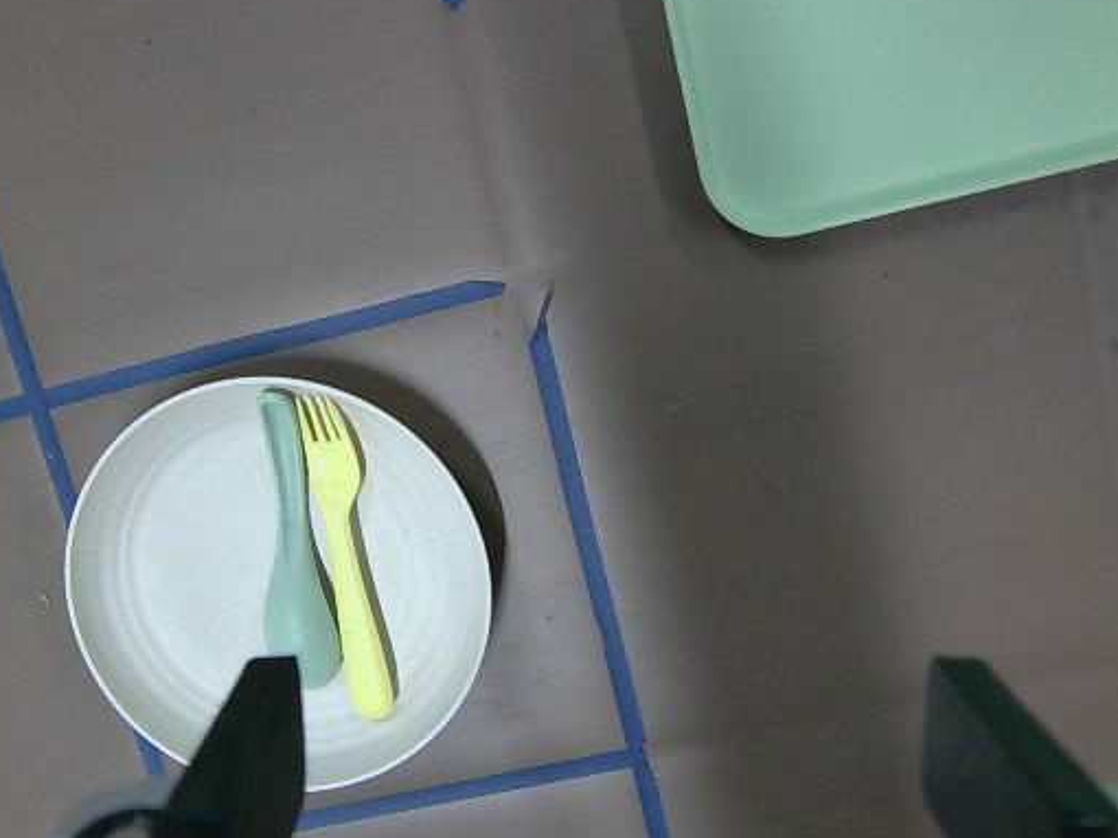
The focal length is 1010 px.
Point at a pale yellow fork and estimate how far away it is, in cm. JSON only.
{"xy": [334, 461], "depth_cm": 46.5}
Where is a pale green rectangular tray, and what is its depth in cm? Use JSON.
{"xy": [923, 14], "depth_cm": 42.7}
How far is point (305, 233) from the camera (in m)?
0.46
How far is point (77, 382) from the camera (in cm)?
48.1
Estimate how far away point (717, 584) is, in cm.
47.4
